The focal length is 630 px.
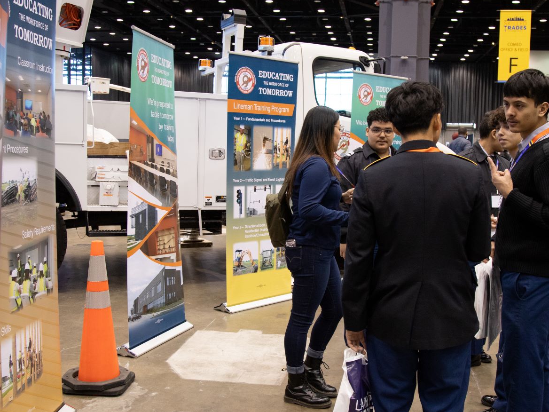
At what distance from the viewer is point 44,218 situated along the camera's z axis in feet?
10.7

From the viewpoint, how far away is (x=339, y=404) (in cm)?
252

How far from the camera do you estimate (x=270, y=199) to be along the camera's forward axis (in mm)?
3877

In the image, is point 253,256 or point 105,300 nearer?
point 105,300

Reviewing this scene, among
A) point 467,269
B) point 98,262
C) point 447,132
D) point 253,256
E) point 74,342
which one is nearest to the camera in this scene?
point 467,269

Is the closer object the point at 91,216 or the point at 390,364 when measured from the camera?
the point at 390,364

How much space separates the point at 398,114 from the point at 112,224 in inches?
191

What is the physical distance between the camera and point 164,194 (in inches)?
195

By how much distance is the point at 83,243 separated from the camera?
9987mm

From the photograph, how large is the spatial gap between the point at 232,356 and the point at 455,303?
2.71 metres

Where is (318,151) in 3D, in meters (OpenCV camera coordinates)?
(0.26, -0.31, 3.64)

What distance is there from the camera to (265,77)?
5855 millimetres

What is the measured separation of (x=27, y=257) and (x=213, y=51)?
27292 millimetres

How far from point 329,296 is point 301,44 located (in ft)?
14.0

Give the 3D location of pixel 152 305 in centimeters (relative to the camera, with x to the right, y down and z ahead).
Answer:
(-95, 78, 494)

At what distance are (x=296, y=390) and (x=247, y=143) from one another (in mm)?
2637

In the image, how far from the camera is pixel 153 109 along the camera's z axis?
4.74m

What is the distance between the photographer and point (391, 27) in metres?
7.70

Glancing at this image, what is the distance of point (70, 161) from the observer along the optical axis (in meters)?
6.23

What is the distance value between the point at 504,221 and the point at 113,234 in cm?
478

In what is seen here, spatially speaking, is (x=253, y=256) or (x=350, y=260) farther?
(x=253, y=256)

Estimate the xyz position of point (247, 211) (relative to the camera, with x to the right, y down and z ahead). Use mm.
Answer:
(-258, 57, 5968)

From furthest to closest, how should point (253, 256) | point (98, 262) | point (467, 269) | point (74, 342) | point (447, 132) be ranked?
point (447, 132), point (253, 256), point (74, 342), point (98, 262), point (467, 269)
